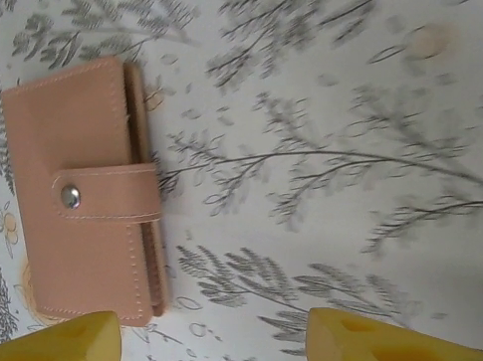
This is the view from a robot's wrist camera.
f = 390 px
For the TCP to reach the pink-brown cover seen at [78, 192], what translation is needed in the TCP frame in cm? left by 5.1 / up by 0.4 / forward by 6.5
